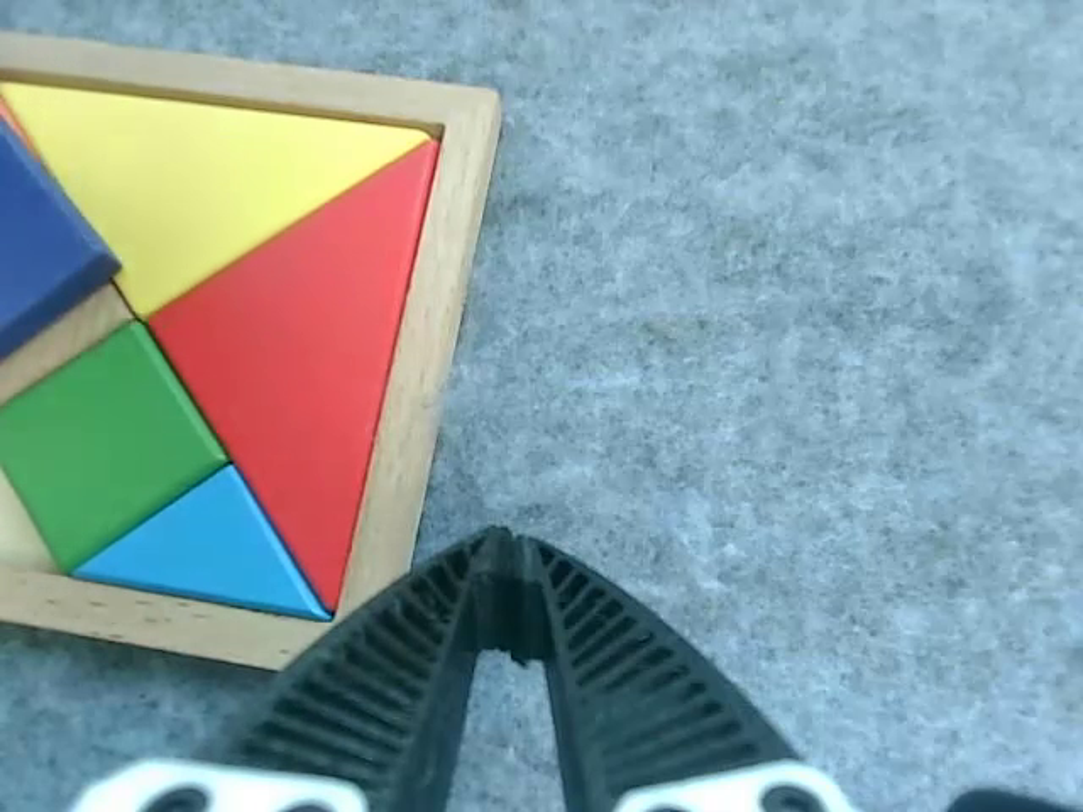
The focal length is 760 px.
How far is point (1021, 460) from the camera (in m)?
0.14
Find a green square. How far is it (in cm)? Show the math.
Position in the image: (102, 440)
Edges: (22, 499), (182, 389)
Span in pixels = sqrt((182 - 22)^2 + (499 - 389)^2) = 194 px
True span ≈ 3.4 cm
Distance = focal length * true span / span in pixels = 760 * 3.4 / 194 = 13.3 cm
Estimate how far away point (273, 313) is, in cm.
14.6
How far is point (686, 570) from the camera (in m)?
0.14
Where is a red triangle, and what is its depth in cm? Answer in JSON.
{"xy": [307, 374], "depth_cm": 14.3}
